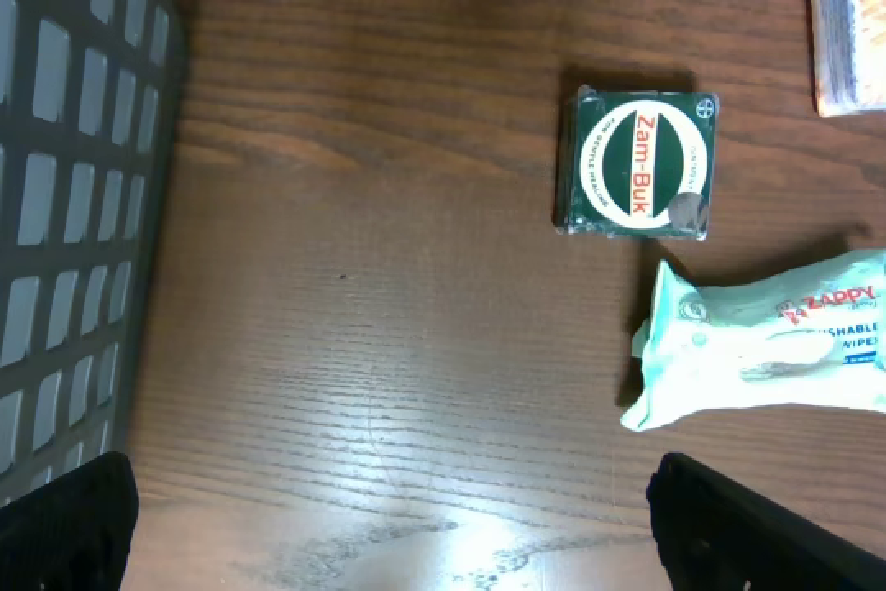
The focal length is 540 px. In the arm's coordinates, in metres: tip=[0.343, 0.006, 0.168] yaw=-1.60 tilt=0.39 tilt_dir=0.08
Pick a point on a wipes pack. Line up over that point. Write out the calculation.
Wipes pack: pixel (786, 339)
Going straight down, the gripper lands at: (400, 338)
Gap right in the picture ≈ 0.166 m
Gap up in the picture ≈ 0.009 m
Picture right, in the arm's axes = (cos(yaw), sin(yaw)) = (cos(-1.60), sin(-1.60)) = (-0.029, -1.000)
Picture up, in the arm's axes = (-sin(yaw), cos(yaw)) = (1.000, -0.029)
Move = gap right × picture right + gap up × picture up = 0.166 × (-0.029, -1.000) + 0.009 × (1.000, -0.029) = (0.004, -0.166) m
New position = tip + move = (0.343, 0.006) + (0.004, -0.166) = (0.347, -0.160) m
Length of the move = √(0.004² + (-0.166)²) = 0.166 m
Lined up to begin with (within 0.02 m)? 0.166 ≥ 0.02, so no
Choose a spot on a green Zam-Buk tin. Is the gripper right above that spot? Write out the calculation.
Green Zam-Buk tin: pixel (637, 146)
Going straight down, the gripper lands at: (400, 338)
Gap right in the picture ≈ 0.102 m
Gap up in the picture ≈ 0.090 m
Picture right, in the arm's axes = (cos(yaw), sin(yaw)) = (cos(-1.60), sin(-1.60)) = (-0.029, -1.000)
Picture up, in the arm's axes = (-sin(yaw), cos(yaw)) = (1.000, -0.029)
Move = gap right × picture right + gap up × picture up = 0.102 × (-0.029, -1.000) + 0.090 × (1.000, -0.029) = (0.087, -0.105) m
New position = tip + move = (0.343, 0.006) + (0.087, -0.105) = (0.430, -0.099) m
Length of the move = √(0.087² + (-0.105)²) = 0.136 m
Lined up (within 0.02 m)? 0.136 ≥ 0.02, so no
